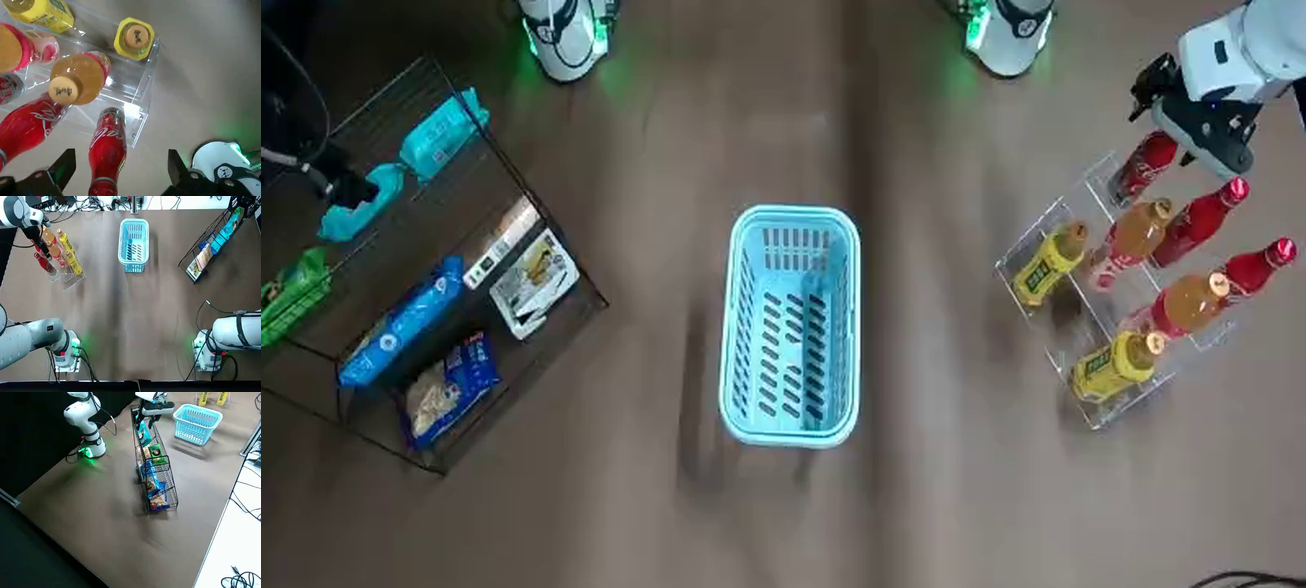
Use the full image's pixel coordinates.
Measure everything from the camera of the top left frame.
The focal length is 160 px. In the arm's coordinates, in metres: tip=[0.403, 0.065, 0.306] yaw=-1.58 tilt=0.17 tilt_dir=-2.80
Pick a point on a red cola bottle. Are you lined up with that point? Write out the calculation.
Red cola bottle: pixel (107, 151)
Spot straight below the gripper: (123, 87)
Offset right in the picture ≈ -0.019 m
Offset up in the picture ≈ -0.019 m
Picture right, in the arm's axes = (cos(yaw), sin(yaw)) = (cos(-1.58), sin(-1.58)) = (-0.009, -1.000)
Picture up, in the arm's axes = (-sin(yaw), cos(yaw)) = (1.000, -0.009)
Move = offset right · picture right + offset up · picture up = -0.019 · (-0.009, -1.000) + (-0.019) · (1.000, -0.009) = (-0.019, 0.019) m
Goal = tip + move = (0.403, 0.065) + (-0.019, 0.019) = (0.384, 0.084) m
Length of the move = √((-0.019)² + 0.019²) = 0.027 m
Lined up (within 0.02 m)? 0.027 ≥ 0.02, so no
